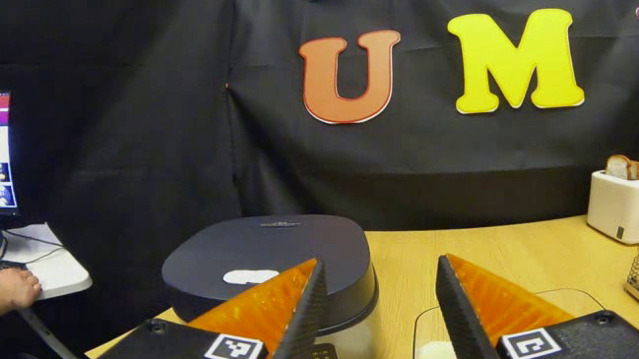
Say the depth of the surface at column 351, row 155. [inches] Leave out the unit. 32.7
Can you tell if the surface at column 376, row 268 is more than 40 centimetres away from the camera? yes
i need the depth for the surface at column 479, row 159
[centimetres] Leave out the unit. 68.5
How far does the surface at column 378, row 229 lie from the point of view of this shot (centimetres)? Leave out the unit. 86.1
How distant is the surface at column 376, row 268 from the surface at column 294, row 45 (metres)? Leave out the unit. 0.744
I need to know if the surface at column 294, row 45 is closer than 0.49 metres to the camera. no
